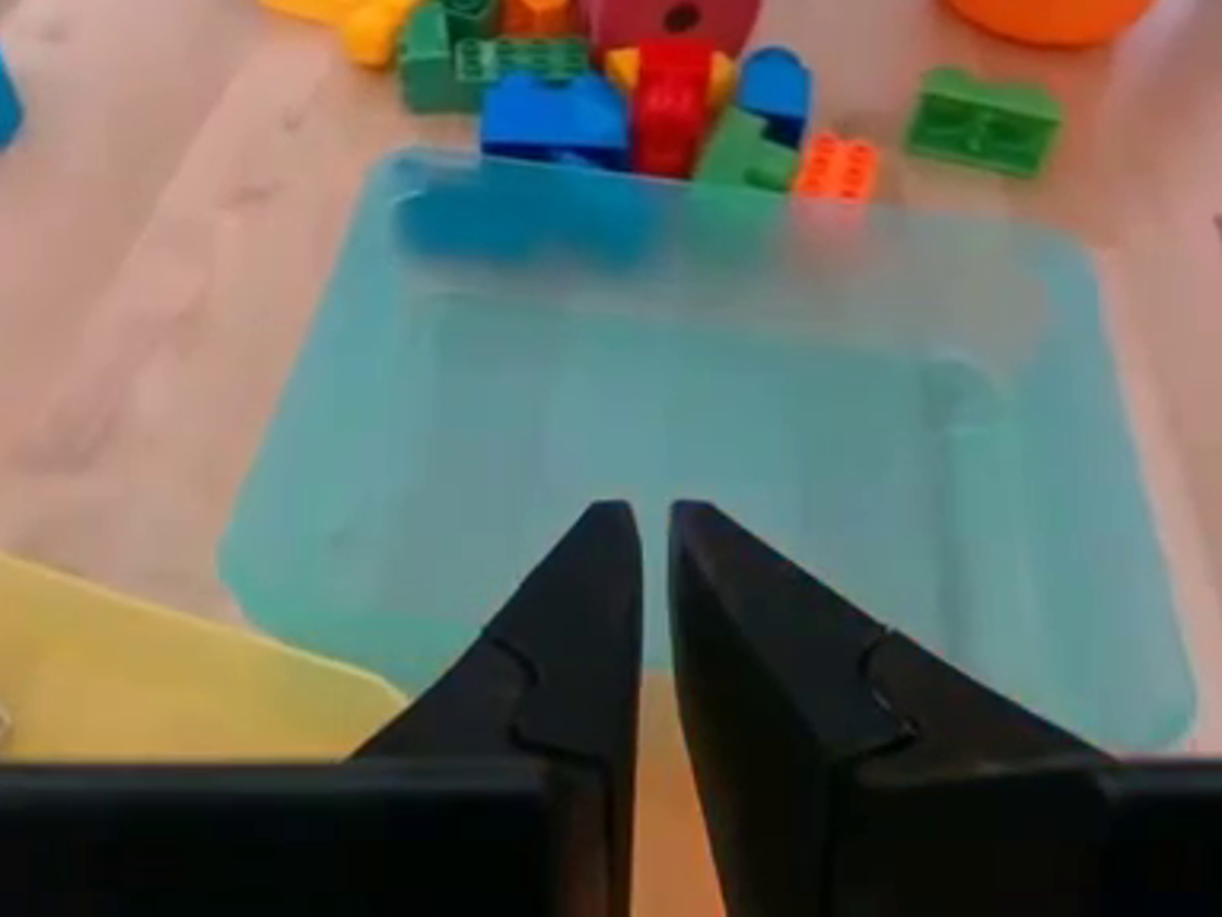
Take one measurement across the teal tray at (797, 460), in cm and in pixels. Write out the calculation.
Real span ≈ 28.4 cm
Opposite edges: (279, 410), (1145, 478)
Span in the image = √((1145 - 279)² + (478 - 410)²) = 869 px
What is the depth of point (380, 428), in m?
0.380
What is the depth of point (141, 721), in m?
0.306
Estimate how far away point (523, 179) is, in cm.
39.3
